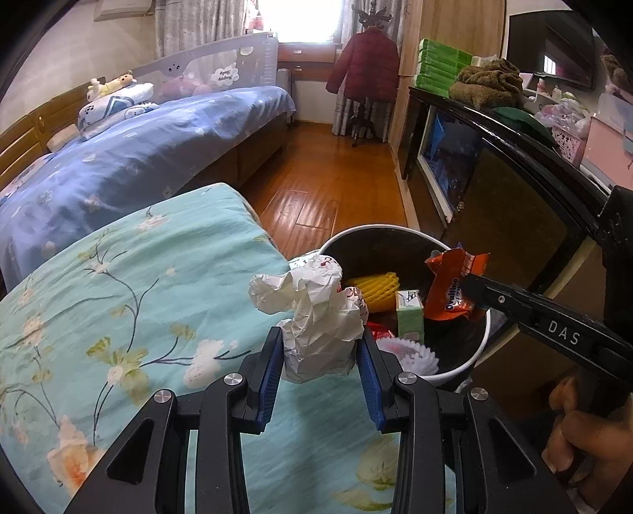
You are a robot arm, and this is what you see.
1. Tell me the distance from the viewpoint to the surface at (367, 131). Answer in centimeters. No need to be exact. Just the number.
200
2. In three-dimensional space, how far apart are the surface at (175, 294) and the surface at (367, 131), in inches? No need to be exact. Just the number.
91
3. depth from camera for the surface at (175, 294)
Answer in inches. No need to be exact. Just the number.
7
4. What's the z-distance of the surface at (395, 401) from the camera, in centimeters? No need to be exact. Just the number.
7
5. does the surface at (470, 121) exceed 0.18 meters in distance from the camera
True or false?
true
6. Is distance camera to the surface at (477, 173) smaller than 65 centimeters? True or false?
true
